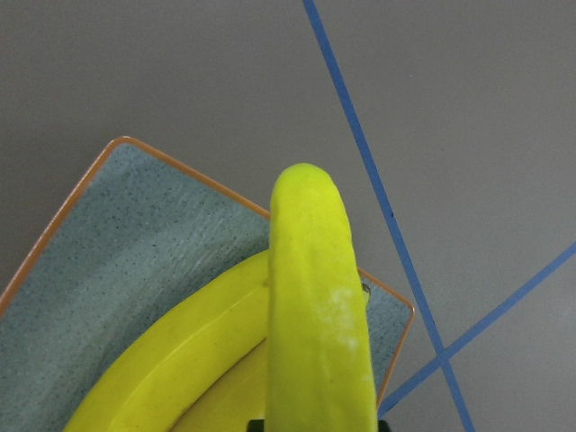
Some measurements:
Of the two, pixel (390, 338) and pixel (365, 30), the one nearest the camera is pixel (390, 338).
The estimated distance from pixel (365, 30) to pixel (370, 145) is 9.5 centimetres.
The distance between the lens and pixel (51, 392) is 20.0 centimetres.
The image puts pixel (278, 289) at a depth of 16.3 centimetres.
Of the two, pixel (148, 238) and pixel (426, 414), the one nearest the camera is pixel (148, 238).
Pixel (370, 145) is at a depth of 34.1 centimetres.
Measured in 3D, the distance from pixel (426, 414) to pixel (278, 289) is 26.6 centimetres.
